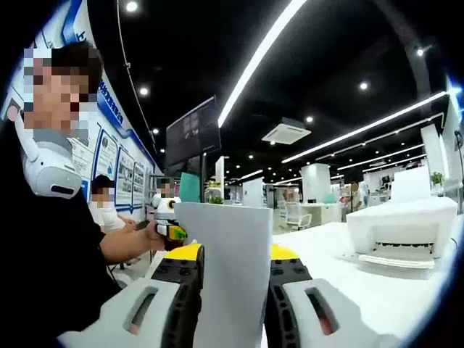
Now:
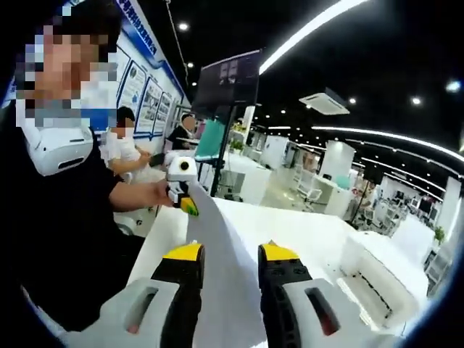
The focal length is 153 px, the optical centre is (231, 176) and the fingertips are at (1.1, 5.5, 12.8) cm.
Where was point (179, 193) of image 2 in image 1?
[167, 225]
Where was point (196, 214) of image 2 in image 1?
[184, 236]
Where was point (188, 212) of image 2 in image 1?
[177, 236]
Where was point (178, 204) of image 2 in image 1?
[167, 235]
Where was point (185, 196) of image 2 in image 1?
[173, 225]
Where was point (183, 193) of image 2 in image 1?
[172, 224]
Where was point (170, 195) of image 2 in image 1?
[159, 228]
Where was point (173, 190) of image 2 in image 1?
[162, 224]
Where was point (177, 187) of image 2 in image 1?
[165, 222]
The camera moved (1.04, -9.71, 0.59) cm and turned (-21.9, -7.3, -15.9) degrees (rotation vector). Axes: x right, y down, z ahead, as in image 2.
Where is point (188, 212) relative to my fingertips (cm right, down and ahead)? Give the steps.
Match in image 1: (177, 236)
Lens distortion: small
With the camera's turn undone = (177, 236) rotated by (21.9, 7.3, 15.9) degrees = (195, 162)
Shift in y = 162 - 212 = -50 px
Pixels from centre = 162 - 176 = -14 px
Depth = (focal length * move down - pixels from centre * move ahead) / shift = (153 * (-9.71) - (-14) * 0.59) / (-50) = (-1485.63 - (-8.26)) / (-50) = -1477.37 / (-50) = 29.5 cm
Right of the camera ≈ -8.6 cm
Down from the camera ≈ 7.3 cm
Offset = (right, down, depth) - fingertips = (-8.6, 7.3, 29.5) - (1.1, 5.5, 12.8) = (-9.7, 1.8, 16.7) cm
Between the fingers? no
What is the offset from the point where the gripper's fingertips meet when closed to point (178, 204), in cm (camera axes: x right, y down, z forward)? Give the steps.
Match in image 1: (167, 235)
Lens distortion: noticeable, but triangulation still works here
With the camera's turn undone = (167, 235) rotated by (21.9, 7.3, 15.9) degrees = (187, 158)
Shift in y = 158 - 204 = -46 px
Pixels from centre = 158 - 176 = -18 px
Depth = (focal length * move down - pixels from centre * move ahead) / shift = (153 * (-9.71) - (-18) * 0.59) / (-46) = (-1485.63 - (-10.62)) / (-46) = -1475.01 / (-46) = 32.1 cm
Right of the camera ≈ -11.7 cm
Down from the camera ≈ 6.4 cm
Offset = (right, down, depth) - fingertips = (-11.7, 6.4, 32.1) - (1.1, 5.5, 12.8) = (-12.8, 0.9, 19.3) cm
Between the fingers? no
